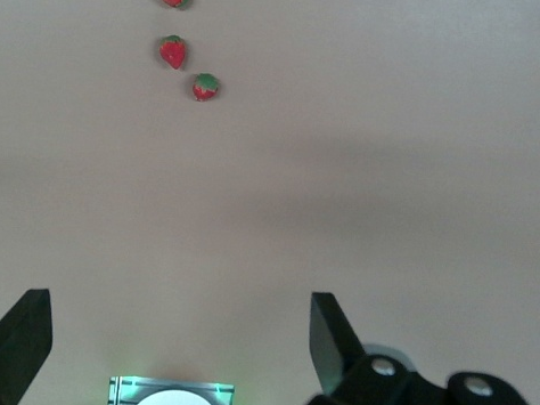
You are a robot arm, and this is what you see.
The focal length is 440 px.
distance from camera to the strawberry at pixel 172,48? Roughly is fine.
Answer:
21 inches
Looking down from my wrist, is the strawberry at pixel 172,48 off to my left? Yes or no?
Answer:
yes
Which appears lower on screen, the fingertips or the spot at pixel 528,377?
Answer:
the spot at pixel 528,377
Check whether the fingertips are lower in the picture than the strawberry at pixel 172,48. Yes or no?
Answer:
yes
